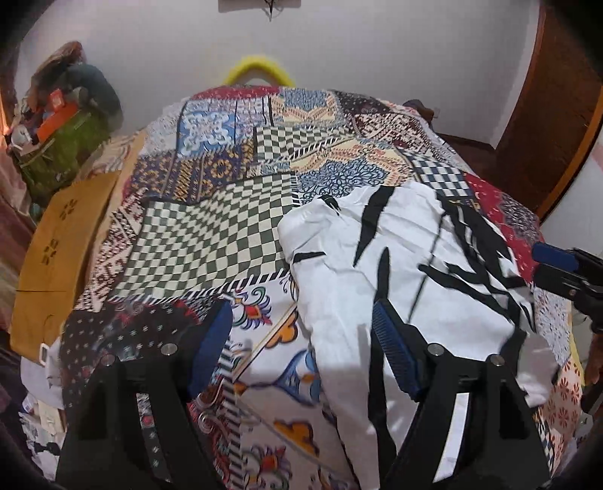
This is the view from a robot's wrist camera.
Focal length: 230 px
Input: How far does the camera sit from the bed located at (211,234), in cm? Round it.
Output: 29 cm
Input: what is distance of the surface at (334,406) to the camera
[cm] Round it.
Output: 12 cm
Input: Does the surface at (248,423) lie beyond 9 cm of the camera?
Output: Yep
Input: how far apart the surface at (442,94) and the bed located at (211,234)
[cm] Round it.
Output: 179 cm
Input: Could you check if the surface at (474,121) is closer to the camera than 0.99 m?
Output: Nope
